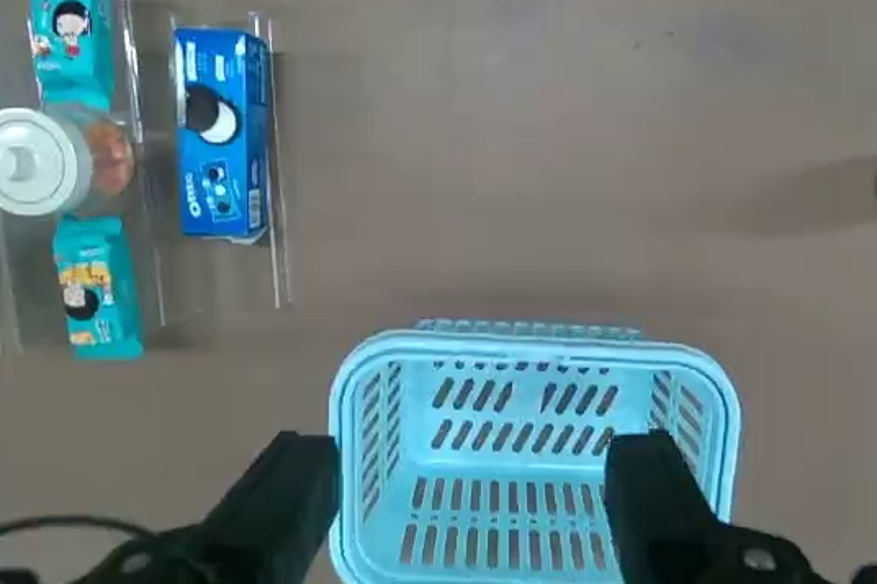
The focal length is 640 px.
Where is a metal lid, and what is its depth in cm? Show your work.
Pixel: (30, 157)
Endpoints: (41, 110), (41, 216)
Size in the image = 216 - 110 = 106 px
Real size ≈ 7.8 cm
Distance from the camera = focal length * real size / size in the image = 640 * 7.8 / 106 = 47.1 cm
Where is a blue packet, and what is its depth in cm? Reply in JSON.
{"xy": [221, 138], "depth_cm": 54.6}
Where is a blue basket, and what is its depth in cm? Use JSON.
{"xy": [535, 385], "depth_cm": 67.4}
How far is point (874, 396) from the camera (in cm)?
68.4
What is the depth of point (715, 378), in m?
0.495
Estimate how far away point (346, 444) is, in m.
0.499
